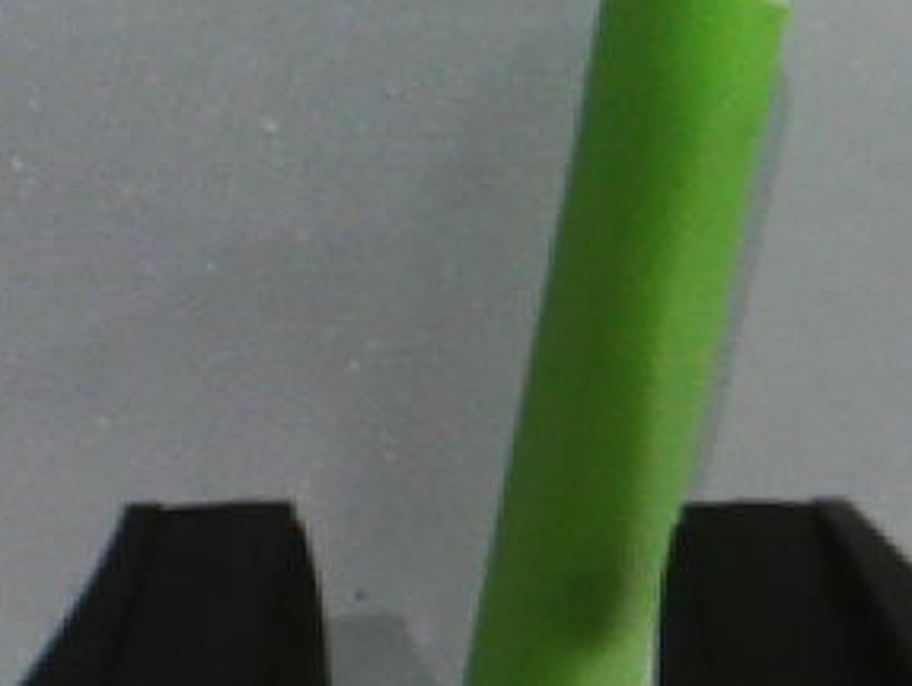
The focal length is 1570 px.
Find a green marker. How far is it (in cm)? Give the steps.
Location: (687, 55)
Edges: (516, 452), (687, 488)
Span in pixels = sqrt((687 - 516)^2 + (488 - 452)^2) = 175 px
Actual span ≈ 1.5 cm
Depth = focal length * actual span / span in pixels = 1570 * 1.5 / 175 = 13.5 cm
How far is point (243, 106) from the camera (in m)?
0.14
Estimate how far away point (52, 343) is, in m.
0.15
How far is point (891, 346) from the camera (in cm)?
14.3
